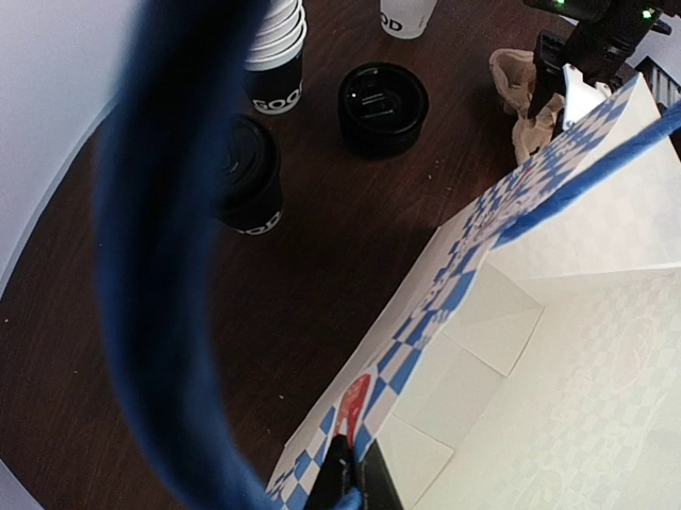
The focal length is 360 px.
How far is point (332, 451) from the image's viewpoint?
0.266 feet

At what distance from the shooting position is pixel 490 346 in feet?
1.133

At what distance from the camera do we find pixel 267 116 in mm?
394

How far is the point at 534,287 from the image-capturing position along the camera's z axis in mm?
335

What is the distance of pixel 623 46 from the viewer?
0.205 meters

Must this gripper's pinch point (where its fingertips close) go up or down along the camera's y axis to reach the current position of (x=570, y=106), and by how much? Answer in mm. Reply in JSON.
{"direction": "up", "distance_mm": 190}

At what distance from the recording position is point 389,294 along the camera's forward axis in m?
0.359

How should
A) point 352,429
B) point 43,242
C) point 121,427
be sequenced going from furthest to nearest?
point 43,242 > point 121,427 > point 352,429

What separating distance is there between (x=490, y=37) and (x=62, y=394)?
76.2 centimetres

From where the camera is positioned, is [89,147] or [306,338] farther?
[89,147]

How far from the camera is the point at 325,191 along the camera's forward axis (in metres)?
0.378

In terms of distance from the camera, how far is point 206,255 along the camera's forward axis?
362 mm

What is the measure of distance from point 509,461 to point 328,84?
1.466ft

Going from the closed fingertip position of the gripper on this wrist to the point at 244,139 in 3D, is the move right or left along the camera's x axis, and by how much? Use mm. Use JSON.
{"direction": "left", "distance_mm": 82}

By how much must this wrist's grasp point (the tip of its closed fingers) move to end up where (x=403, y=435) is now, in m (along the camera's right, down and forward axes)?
(0.054, 0.119, 0.240)

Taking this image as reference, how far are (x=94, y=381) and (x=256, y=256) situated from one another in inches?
9.92

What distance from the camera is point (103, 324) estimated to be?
0.343 metres

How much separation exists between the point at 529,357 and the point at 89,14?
653 millimetres

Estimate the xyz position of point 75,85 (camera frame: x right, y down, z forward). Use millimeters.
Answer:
(-367, -240, 339)

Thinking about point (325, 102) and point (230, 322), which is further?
point (325, 102)

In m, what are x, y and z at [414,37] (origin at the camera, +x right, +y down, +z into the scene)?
(0.090, -0.316, 0.423)

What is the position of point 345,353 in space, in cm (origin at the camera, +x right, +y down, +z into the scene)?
(-0.5, 8.7, 34.7)

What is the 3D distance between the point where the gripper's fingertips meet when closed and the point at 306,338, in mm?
260

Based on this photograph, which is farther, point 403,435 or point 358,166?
point 358,166

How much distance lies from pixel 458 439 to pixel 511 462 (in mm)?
90

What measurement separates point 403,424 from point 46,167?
22.22 inches

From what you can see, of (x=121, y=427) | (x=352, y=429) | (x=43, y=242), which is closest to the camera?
(x=352, y=429)
